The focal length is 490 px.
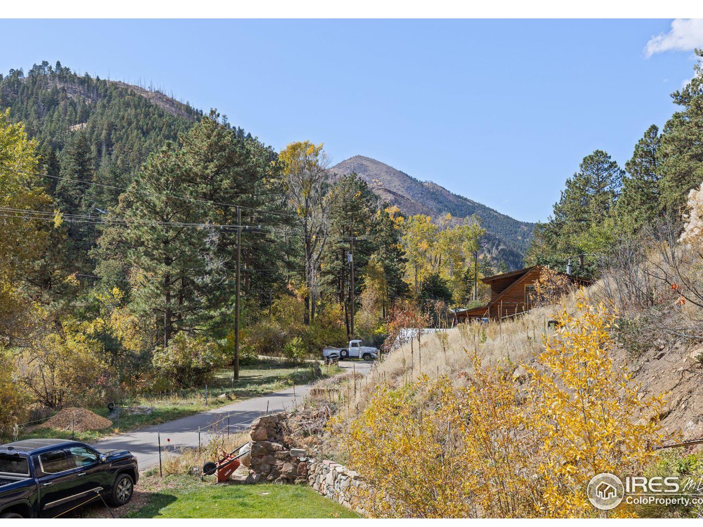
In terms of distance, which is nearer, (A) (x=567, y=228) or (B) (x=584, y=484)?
(B) (x=584, y=484)

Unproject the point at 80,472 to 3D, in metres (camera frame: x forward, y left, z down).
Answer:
(9.11, 4.99, 3.85)

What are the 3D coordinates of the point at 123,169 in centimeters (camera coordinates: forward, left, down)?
(7828, 3594, -1482)

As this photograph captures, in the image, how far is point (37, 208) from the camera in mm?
24018

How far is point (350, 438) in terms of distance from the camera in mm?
7626

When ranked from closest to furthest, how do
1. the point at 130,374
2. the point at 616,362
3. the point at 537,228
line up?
1. the point at 616,362
2. the point at 130,374
3. the point at 537,228

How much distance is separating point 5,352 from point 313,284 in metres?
25.9

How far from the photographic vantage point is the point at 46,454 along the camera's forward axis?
343 inches

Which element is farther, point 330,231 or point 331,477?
point 330,231

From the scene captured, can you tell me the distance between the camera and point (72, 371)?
19.6 m

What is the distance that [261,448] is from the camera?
13168 millimetres

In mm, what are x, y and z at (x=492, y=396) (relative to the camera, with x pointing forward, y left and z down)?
(5624, -1615, 1516)

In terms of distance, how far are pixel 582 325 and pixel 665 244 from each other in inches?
373

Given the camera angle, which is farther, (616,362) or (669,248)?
(669,248)

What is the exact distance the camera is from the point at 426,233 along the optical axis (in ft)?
221

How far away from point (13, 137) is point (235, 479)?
17.9 m

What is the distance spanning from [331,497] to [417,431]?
4812 mm

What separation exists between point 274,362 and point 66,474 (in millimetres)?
26378

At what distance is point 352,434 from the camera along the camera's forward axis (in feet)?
22.5

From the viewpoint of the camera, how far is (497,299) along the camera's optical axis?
31.7 m

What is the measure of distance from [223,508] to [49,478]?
3244 mm

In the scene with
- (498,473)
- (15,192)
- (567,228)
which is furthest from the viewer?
(567,228)

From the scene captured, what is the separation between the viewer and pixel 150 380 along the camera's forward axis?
80.6 ft
